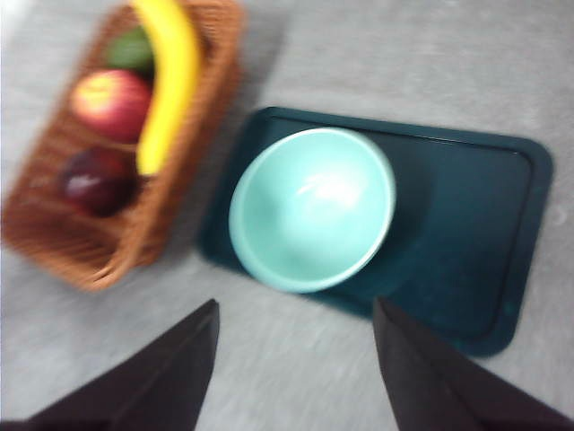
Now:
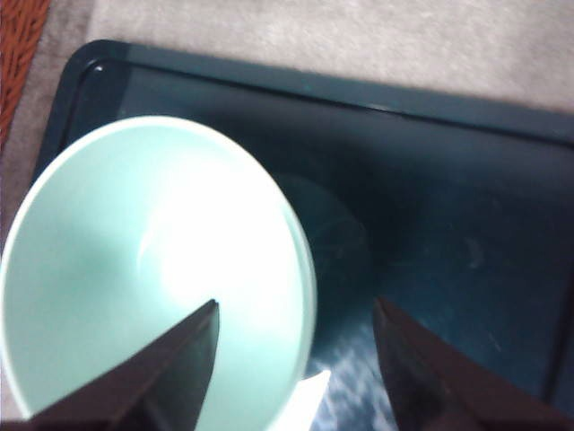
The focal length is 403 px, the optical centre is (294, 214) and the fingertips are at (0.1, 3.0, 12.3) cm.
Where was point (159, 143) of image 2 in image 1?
[316, 142]
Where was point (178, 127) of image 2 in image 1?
[328, 132]
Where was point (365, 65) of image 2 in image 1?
[413, 118]
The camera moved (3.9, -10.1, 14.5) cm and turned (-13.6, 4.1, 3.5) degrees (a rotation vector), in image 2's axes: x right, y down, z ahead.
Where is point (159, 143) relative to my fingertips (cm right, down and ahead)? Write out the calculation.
Same point in image 1: (316, 142)
Lens distortion: small
Without the rotation = (316, 142) rotated by (13.6, -4.1, -3.5) degrees = (280, 37)
Parallax in x = 280 − 159 = 121 px
Pixels from centre = 280 − 294 = -14 px
Depth = (focal length × move right − pixels from centre × move ahead) / parallax = (403 × 3.9 − (-14) × 14.5) / 121 = (1571.7 − (-203)) / 121 = 1774.7 / 121 = 14.7 cm
Right of the camera = (x − centre x) × depth / focal length = (159 − 294) × 14.7 / 403 = -4.9 cm
Down from the camera = (y − centre y) × depth / focal length = (143 − 214) × 14.7 / 403 = -2.6 cm
From the fingertips = (right, down, depth) − fingertips = (-4.9, -2.6, 14.7) − (0.1, 3.0, 12.3) = (-5.0, -5.6, 2.4) cm
If I closed now, would that point be between the fingertips? no
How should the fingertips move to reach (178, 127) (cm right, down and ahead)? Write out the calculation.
Same point in image 1: (328, 132)
Lens distortion: small
Without the rotation = (328, 132) rotated by (13.6, -4.1, -3.5) degrees = (292, 24)
Parallax in x = 292 − 178 = 114 px
Pixels from centre = 292 − 294 = -2 px
Depth = (focal length × move right − pixels from centre × move ahead) / parallax = (403 × 3.9 − (-2) × 14.5) / 114 = (1571.7 − (-29)) / 114 = 1600.7 / 114 = 14.0 cm
Right of the camera = (x − centre x) × depth / focal length = (178 − 294) × 14.0 / 403 = -4.0 cm
Down from the camera = (y − centre y) × depth / focal length = (127 − 214) × 14.0 / 403 = -3.0 cm
From the fingertips = (right, down, depth) − fingertips = (-4.0, -3.0, 14.0) − (0.1, 3.0, 12.3) = (-4.1, -6.0, 1.7) cm
If I closed now, would that point be between the fingertips? no
